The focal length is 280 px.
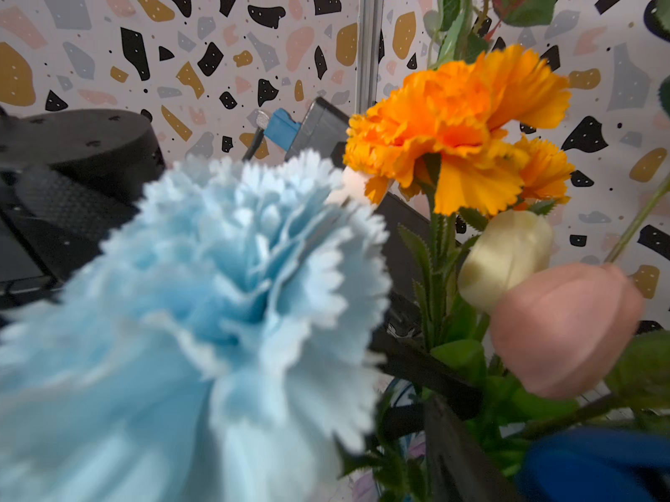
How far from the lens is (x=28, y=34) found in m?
0.359

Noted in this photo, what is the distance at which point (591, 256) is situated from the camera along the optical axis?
0.351m

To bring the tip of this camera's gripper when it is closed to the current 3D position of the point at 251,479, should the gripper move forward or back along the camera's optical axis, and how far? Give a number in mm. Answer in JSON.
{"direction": "back", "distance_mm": 49}

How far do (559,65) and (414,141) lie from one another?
367 mm

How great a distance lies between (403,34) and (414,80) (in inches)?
19.81

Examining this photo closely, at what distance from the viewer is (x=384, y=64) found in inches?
21.54

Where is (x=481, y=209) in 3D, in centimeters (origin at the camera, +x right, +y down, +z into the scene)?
(4.9, -1.3, 9.1)

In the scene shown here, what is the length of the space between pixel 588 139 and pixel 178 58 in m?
0.572

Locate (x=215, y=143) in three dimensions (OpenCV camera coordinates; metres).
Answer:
(-0.220, -0.186, 0.528)

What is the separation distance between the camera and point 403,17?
0.474 metres

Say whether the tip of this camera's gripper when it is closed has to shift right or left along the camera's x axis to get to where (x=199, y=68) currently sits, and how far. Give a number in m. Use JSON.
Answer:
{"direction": "left", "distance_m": 0.220}

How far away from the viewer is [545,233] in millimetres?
101

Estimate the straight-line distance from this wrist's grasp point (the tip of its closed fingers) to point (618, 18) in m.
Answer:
0.421

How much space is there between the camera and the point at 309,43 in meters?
0.510

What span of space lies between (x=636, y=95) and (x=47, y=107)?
71.4 cm

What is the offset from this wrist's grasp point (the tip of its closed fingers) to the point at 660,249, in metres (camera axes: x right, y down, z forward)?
(0.351, -0.051, 0.196)

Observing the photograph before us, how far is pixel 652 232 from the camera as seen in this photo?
294mm

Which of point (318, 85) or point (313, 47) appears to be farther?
point (318, 85)

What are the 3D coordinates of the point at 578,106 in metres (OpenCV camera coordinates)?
(0.284, -0.156, 0.314)

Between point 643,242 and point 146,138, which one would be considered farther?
point 643,242

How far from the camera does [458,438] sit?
0.234ft

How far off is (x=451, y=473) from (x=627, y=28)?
414mm

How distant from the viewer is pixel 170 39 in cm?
42.4

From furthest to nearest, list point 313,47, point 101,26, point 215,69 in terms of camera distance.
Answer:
1. point 313,47
2. point 215,69
3. point 101,26

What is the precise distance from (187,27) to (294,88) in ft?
0.604

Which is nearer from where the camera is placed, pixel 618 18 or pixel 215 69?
pixel 618 18

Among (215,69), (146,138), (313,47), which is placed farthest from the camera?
(313,47)
